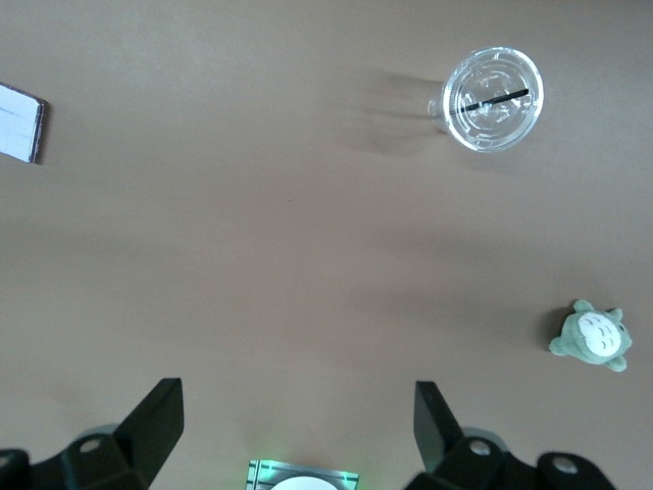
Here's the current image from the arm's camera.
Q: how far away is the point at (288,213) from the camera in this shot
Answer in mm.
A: 563 millimetres.
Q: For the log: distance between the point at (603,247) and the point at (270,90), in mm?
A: 527 millimetres.
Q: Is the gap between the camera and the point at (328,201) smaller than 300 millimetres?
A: No.
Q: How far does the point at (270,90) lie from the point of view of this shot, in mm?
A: 514 millimetres.
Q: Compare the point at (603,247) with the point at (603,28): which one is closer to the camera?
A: The point at (603,28).
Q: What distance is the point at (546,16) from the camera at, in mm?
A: 489 millimetres.
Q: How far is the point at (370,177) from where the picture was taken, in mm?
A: 548 millimetres.
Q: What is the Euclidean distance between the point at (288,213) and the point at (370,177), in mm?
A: 127 millimetres.
